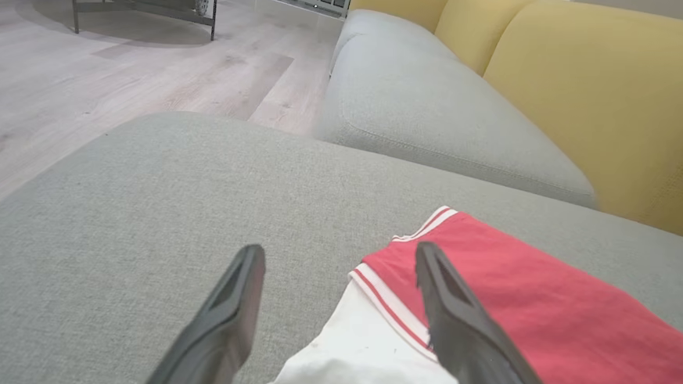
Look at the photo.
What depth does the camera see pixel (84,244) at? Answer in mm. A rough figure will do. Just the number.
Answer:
253
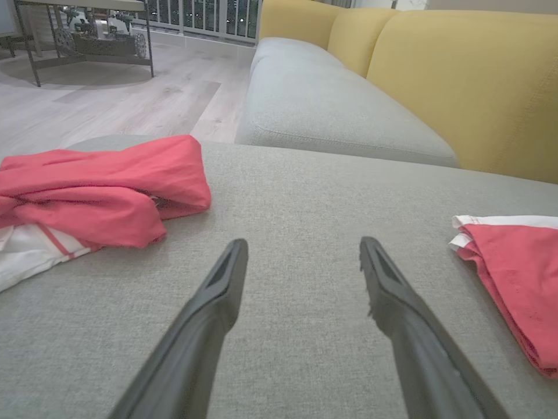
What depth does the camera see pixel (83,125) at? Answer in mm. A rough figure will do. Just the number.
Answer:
1253
